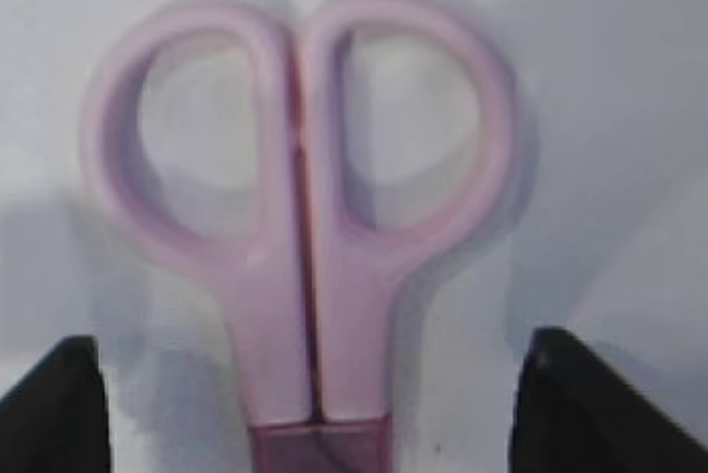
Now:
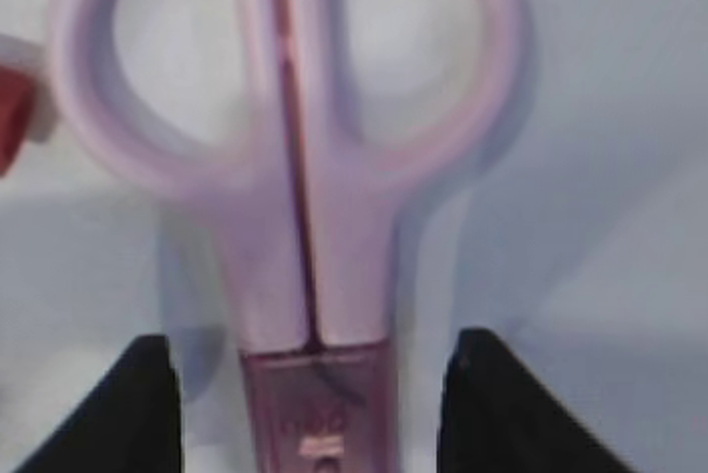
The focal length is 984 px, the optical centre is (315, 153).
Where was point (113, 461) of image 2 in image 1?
on the gripper
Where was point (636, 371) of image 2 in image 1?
hidden
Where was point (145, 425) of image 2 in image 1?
on the gripper
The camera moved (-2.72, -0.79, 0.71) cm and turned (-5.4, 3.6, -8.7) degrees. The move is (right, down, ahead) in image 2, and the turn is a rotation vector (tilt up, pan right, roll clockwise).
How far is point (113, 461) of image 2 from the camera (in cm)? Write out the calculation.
Match in image 1: it moves with the camera, so can't triangulate
Estimated depth ≈ 8.8 cm
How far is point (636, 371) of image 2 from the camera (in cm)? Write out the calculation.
Match in image 1: hidden, so can't triangulate
Estimated depth ≈ 12.9 cm
